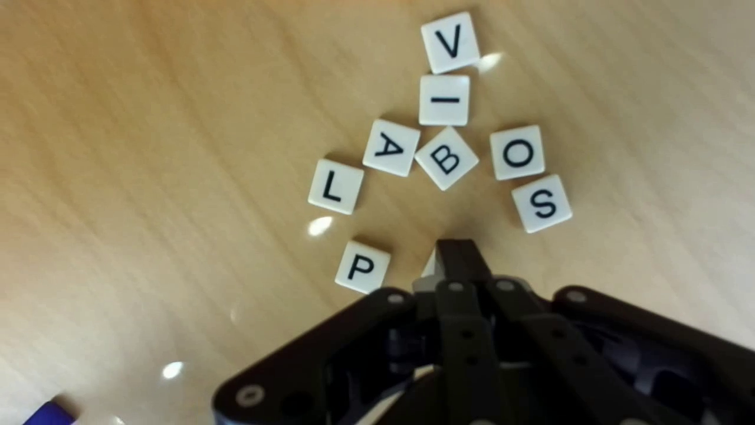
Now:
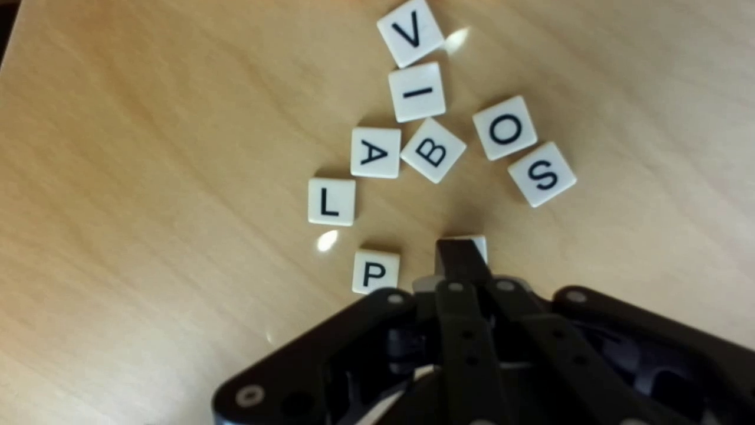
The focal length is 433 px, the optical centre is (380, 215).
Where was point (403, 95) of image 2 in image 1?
[431, 99]
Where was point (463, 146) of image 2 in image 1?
[476, 160]
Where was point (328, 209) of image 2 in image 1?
[331, 193]
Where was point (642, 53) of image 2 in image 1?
[648, 113]
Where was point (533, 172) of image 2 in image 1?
[535, 199]
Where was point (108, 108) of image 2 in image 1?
[126, 41]
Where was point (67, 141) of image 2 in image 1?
[69, 63]
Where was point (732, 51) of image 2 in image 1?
[722, 130]
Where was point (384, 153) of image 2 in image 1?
[400, 150]
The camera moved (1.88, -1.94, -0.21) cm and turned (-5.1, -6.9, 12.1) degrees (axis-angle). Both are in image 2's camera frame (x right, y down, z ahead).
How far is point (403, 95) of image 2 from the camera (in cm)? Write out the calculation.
In image 1: (431, 99)
Lens distortion: small
Corrected for the turn = (431, 99) rotated by (5.1, 6.9, -12.1) degrees = (456, 40)
Parallax in y = 40 - 95 = -55 px
Pixels from centre = 40 - 215 = -175 px
Depth = (focal length * move down - pixels from centre * move ahead) / parallax = (433 * (-1.94) - (-175) * (-0.21)) / (-55) = (-840.02 - 36.75) / (-55) = -876.77 / (-55) = 15.9 cm
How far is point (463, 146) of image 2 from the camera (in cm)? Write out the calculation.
In image 1: (476, 160)
Lens distortion: small
Corrected for the turn = (476, 160) rotated by (5.1, 6.9, -12.1) degrees = (516, 92)
Parallax in y = 92 - 146 = -54 px
Pixels from centre = 92 - 215 = -123 px
Depth = (focal length * move down - pixels from centre * move ahead) / parallax = (433 * (-1.94) - (-123) * (-0.21)) / (-54) = (-840.02 - 25.83) / (-54) = -865.85 / (-54) = 16.0 cm
